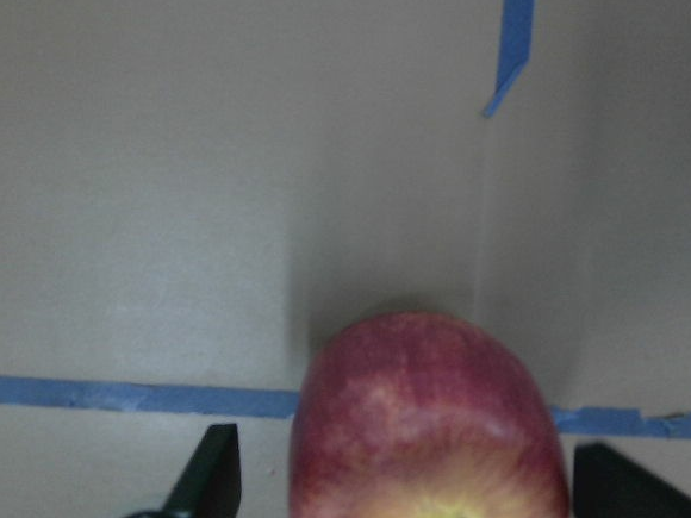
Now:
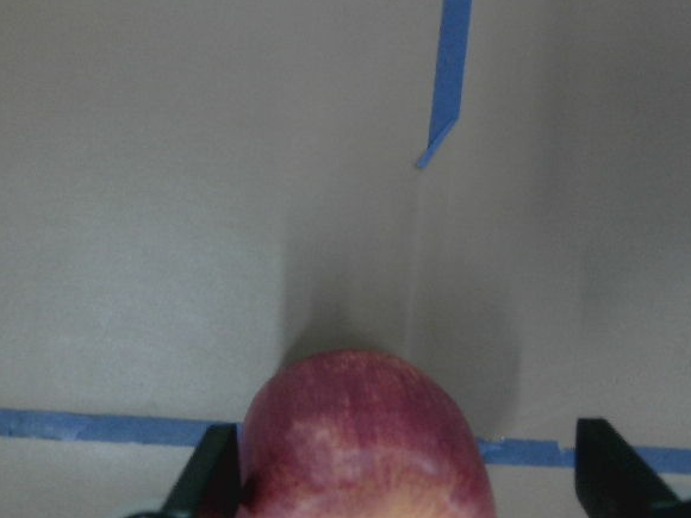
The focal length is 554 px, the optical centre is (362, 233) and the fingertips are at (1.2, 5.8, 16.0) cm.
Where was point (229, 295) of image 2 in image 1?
[287, 260]
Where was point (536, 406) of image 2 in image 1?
[615, 372]
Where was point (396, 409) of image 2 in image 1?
[457, 367]
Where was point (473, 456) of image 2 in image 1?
[543, 419]
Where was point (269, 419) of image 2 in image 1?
[324, 379]
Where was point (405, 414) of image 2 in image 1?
[467, 373]
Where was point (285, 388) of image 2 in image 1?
[340, 348]
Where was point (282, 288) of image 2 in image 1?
[343, 251]
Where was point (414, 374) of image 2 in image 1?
[478, 334]
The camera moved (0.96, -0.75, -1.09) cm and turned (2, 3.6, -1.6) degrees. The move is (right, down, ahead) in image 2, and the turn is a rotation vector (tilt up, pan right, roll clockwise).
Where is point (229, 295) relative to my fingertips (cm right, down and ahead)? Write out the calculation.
In image 1: (287, 260)
Lens distortion: small
Corrected for the turn = (287, 260) rotated by (-2, -3.6, 1.6) degrees = (250, 277)
Parallax in x = 250 - 229 = 21 px
Pixels from centre = 250 - 362 = -112 px
Depth = (focal length * move right - pixels from centre * move ahead) / parallax = (554 * 0.96 - (-112) * (-1.09)) / 21 = (531.84 - 122.08) / 21 = 409.76 / 21 = 19.5 cm
Right of the camera = (x - centre x) * depth / focal length = (229 - 362) * 19.5 / 554 = -4.7 cm
Down from the camera = (y - centre y) * depth / focal length = (295 - 233) * 19.5 / 554 = 2.2 cm
Offset = (right, down, depth) - fingertips = (-4.7, 2.2, 19.5) - (1.2, 5.8, 16.0) = (-5.9, -3.6, 3.5) cm
Between the fingers? no
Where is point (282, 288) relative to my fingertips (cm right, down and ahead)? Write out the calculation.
In image 1: (343, 251)
Lens distortion: small
Corrected for the turn = (343, 251) rotated by (-2, -3.6, 1.6) degrees = (307, 269)
Parallax in x = 307 - 282 = 25 px
Pixels from centre = 307 - 362 = -55 px
Depth = (focal length * move right - pixels from centre * move ahead) / parallax = (554 * 0.96 - (-55) * (-1.09)) / 25 = (531.84 - 59.95) / 25 = 471.89 / 25 = 18.9 cm
Right of the camera = (x - centre x) * depth / focal length = (282 - 362) * 18.9 / 554 = -2.7 cm
Down from the camera = (y - centre y) * depth / focal length = (288 - 233) * 18.9 / 554 = 1.9 cm
Offset = (right, down, depth) - fingertips = (-2.7, 1.9, 18.9) - (1.2, 5.8, 16.0) = (-3.9, -3.9, 2.9) cm
Between the fingers? no
